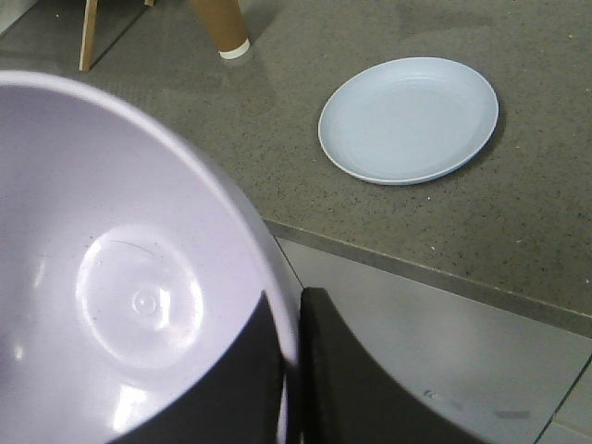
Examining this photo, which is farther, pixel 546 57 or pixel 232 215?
pixel 546 57

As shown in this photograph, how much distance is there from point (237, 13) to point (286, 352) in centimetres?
77.8

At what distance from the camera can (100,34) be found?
1.03 meters

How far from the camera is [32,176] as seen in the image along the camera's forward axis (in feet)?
0.45

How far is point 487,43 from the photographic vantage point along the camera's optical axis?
662 millimetres

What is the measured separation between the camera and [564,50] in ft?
2.01

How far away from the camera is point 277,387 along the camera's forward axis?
7.5 centimetres

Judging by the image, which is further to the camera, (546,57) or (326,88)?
(326,88)

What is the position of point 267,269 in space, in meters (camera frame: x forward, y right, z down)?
(0.100, -0.007, 0.012)

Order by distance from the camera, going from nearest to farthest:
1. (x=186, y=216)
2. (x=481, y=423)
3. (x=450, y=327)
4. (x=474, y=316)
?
(x=186, y=216) < (x=474, y=316) < (x=450, y=327) < (x=481, y=423)

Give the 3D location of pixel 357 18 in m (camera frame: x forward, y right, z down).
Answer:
(0.792, 0.097, -0.341)

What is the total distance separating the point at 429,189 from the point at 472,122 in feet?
0.36

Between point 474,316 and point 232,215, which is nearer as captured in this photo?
point 232,215

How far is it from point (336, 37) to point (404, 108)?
0.778 feet

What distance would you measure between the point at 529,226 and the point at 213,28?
0.58 meters

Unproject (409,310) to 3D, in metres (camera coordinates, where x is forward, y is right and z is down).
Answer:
(0.617, 0.145, 0.129)

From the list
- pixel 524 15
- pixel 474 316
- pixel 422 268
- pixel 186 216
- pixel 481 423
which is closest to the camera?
pixel 186 216

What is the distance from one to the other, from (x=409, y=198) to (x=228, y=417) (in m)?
0.50

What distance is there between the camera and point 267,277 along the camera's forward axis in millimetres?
100

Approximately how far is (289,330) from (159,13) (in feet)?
3.54

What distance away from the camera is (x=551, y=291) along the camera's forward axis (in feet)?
1.43

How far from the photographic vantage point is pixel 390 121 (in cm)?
61.3

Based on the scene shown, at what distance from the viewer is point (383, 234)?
0.52 metres
